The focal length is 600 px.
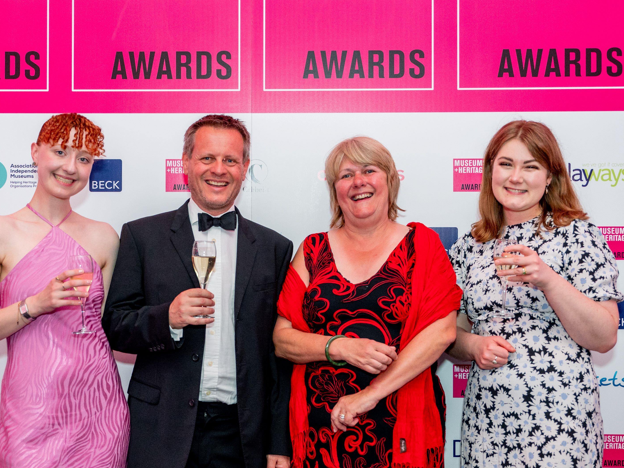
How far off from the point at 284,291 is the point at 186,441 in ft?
2.03

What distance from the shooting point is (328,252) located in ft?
7.19

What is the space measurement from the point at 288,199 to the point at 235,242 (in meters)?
0.73

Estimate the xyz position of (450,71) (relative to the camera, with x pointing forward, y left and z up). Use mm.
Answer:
(2967, -671, 788)

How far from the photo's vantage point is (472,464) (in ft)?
7.31

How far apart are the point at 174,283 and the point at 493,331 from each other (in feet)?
3.82

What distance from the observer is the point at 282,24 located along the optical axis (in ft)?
9.74

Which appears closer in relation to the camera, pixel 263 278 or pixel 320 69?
pixel 263 278

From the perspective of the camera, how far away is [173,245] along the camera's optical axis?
7.16 feet

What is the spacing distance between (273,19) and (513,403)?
205cm

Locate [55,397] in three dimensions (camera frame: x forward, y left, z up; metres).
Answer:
(2.05, 0.89, -0.57)

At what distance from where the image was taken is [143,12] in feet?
9.69

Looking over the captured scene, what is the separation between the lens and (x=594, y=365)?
2970 millimetres

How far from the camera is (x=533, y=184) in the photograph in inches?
86.8

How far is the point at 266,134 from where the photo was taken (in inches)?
117

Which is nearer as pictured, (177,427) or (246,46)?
(177,427)

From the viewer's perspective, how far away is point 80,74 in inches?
116

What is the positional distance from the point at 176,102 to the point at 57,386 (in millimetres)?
1512

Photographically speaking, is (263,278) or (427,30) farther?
(427,30)

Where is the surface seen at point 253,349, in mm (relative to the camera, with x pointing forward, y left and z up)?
(2140, 209, -412)

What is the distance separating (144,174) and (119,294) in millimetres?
995
